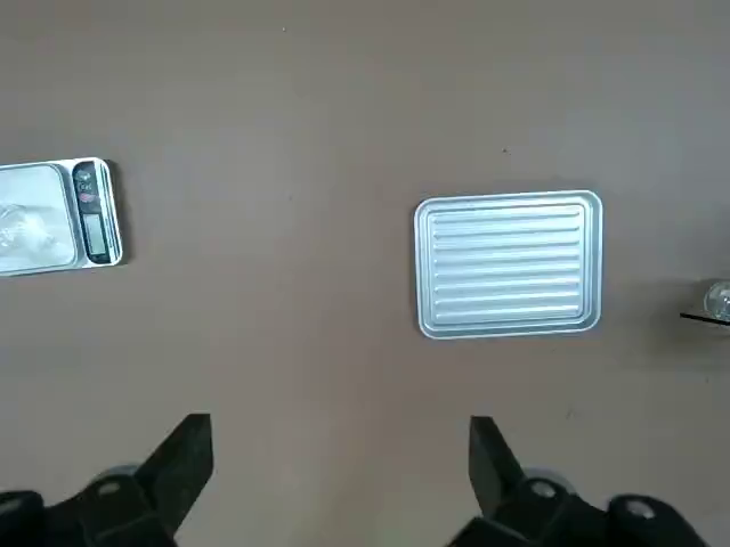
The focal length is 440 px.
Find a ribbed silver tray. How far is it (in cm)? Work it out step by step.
Location: (508, 264)
Edges: (415, 269), (601, 260)
Size in pixels = √((601 − 415)² + (269 − 260)²) = 186 px
Physical size ≈ 25.9 cm
Distance = focal length × physical size ÷ size in pixels = 440 × 25.9 ÷ 186 = 61.3 cm
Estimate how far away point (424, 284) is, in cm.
62.4
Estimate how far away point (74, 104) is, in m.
0.599
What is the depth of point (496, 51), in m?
0.582
